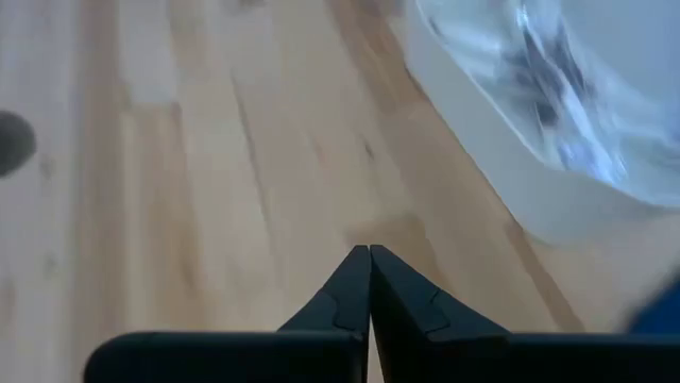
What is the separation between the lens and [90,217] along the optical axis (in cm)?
22.8

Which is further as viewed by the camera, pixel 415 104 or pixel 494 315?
pixel 415 104

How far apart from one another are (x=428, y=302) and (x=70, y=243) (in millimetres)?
248

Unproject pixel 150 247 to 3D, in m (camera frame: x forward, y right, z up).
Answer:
(0.216, -0.121, -0.033)

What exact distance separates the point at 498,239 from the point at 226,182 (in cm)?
17.6

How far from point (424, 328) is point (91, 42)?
0.38m

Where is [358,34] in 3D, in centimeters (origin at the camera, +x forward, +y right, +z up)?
(28.1, 1.3, 13.1)

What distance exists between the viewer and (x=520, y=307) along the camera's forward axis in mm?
184

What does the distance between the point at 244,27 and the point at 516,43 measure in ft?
0.71

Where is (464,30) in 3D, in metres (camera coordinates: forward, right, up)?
(0.238, 0.085, 0.114)

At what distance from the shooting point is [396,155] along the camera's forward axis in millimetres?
230

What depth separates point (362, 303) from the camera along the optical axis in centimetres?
6.7

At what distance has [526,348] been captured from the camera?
3.4 centimetres

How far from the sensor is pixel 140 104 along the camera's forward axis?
267 mm

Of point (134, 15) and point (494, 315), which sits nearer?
point (494, 315)

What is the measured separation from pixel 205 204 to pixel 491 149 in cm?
17.8

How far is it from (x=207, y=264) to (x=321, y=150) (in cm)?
10.3

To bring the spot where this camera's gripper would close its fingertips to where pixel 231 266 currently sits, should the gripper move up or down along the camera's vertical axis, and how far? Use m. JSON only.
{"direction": "down", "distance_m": 0.024}

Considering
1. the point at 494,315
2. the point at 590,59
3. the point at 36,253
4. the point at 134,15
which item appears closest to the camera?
the point at 494,315

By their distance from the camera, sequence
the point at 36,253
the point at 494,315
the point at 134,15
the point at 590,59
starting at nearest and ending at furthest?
the point at 494,315
the point at 36,253
the point at 590,59
the point at 134,15

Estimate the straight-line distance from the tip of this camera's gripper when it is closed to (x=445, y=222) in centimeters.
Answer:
11.1

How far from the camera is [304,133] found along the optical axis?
0.24m

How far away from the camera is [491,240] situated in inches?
7.89

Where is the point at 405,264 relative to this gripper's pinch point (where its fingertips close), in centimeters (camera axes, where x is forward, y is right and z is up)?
(-2.0, 0.6, 0.1)

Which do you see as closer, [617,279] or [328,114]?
[617,279]

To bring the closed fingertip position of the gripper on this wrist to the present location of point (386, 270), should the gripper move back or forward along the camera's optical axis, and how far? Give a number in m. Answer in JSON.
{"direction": "back", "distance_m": 0.025}

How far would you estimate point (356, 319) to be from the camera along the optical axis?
61mm
